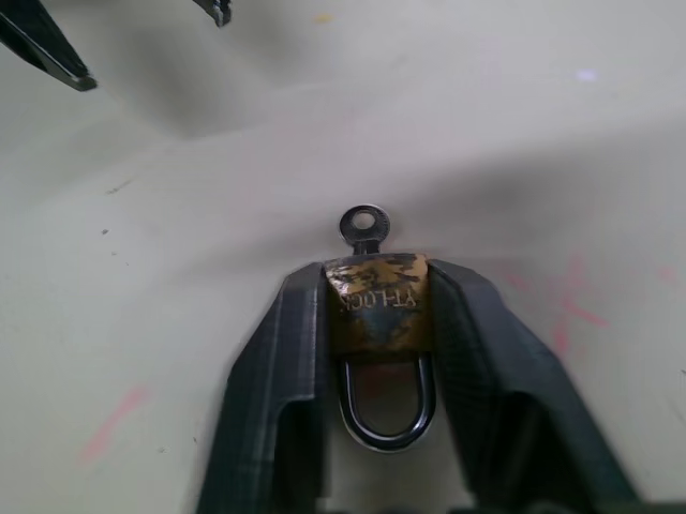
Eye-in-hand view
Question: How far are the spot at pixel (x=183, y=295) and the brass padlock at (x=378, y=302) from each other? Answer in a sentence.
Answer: That's roughly 4.9cm.

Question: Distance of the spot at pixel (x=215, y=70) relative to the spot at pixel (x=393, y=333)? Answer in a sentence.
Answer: I get 9.9cm.

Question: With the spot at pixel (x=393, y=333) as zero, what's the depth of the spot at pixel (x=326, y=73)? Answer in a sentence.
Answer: The spot at pixel (x=326, y=73) is farther by 4.6cm.

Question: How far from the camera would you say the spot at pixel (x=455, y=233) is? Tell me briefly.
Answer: 10.8cm, roughly.

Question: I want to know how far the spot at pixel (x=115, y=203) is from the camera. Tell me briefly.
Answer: Around 11.6cm.

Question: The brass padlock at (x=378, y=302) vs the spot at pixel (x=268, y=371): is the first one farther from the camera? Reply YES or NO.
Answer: YES

